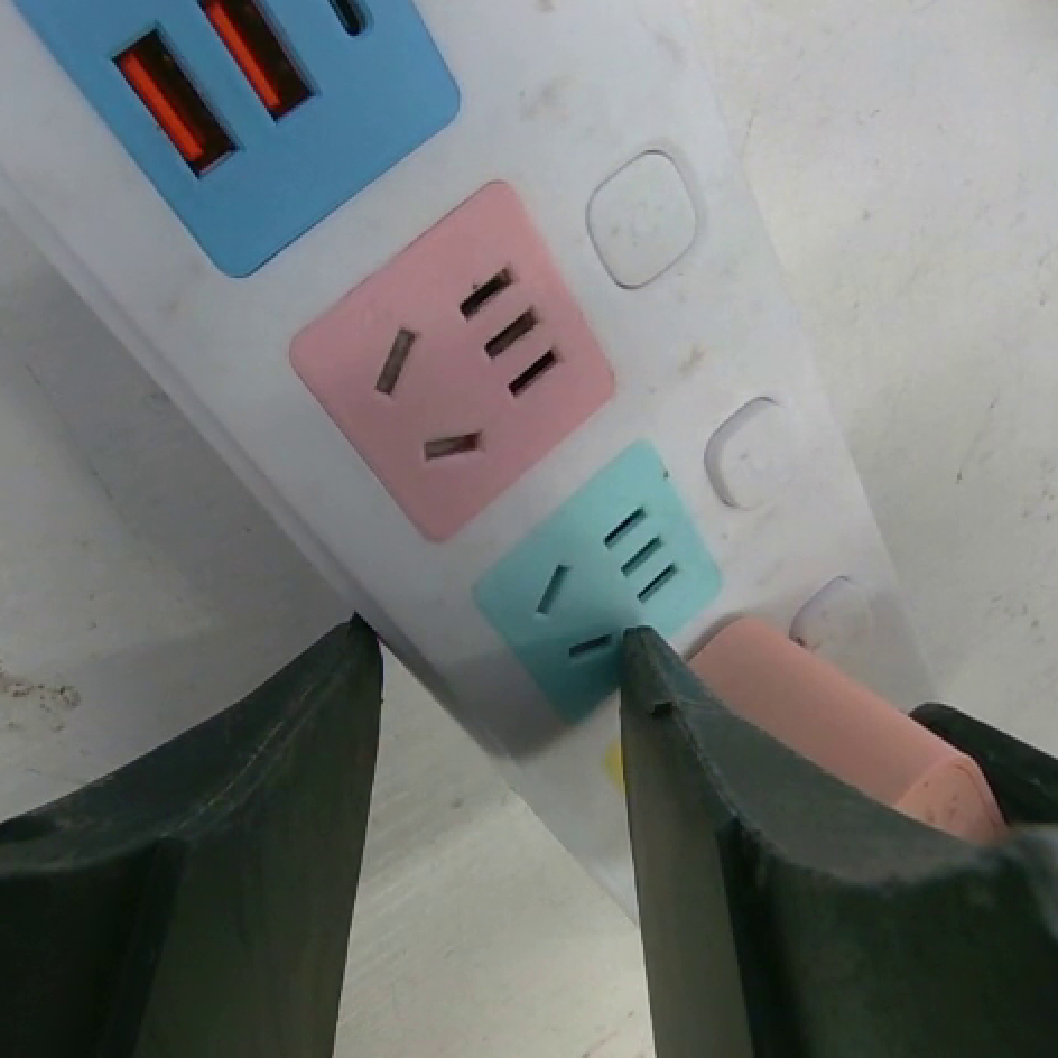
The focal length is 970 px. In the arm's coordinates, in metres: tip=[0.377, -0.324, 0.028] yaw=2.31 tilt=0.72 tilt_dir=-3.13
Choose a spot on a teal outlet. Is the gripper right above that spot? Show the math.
Teal outlet: pixel (608, 570)
Where the gripper would land: (495, 642)
Gap right in the picture ≈ 0.014 m
Gap up in the picture ≈ 0.013 m
Picture right, in the arm's axes = (cos(yaw), sin(yaw)) = (cos(2.31), sin(2.31)) = (-0.674, 0.739)
Picture up, in the arm's axes = (-sin(yaw), cos(yaw)) = (-0.739, -0.674)
Move = gap right * picture right + gap up * picture up = 0.014 * (-0.674, 0.739) + 0.013 * (-0.739, -0.674) = (-0.019, 0.002) m
Target = tip + move = (0.377, -0.324) + (-0.019, 0.002) = (0.358, -0.322) m
Distance to move = sqrt((-0.019)^2 + 0.002^2) = 0.019 m
Lined up (within 0.02 m)? 0.019 < 0.02, so yes
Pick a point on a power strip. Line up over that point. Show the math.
Power strip: pixel (377, 189)
Where the gripper would land: (495, 642)
Gap right in the picture ≈ -0.019 m
Gap up in the picture ≈ 0.066 m
Picture right, in the arm's axes = (cos(yaw), sin(yaw)) = (cos(2.31), sin(2.31)) = (-0.674, 0.739)
Picture up, in the arm's axes = (-sin(yaw), cos(yaw)) = (-0.739, -0.674)
Move = gap right * picture right + gap up * picture up = -0.019 * (-0.674, 0.739) + 0.066 * (-0.739, -0.674) = (-0.036, -0.059) m
Target = tip + move = (0.377, -0.324) + (-0.036, -0.059) = (0.341, -0.383) m
Distance to move = sqrt((-0.036)^2 + (-0.059)^2) = 0.069 m
Lined up already (within 0.02 m)? 0.069 >= 0.02, so no
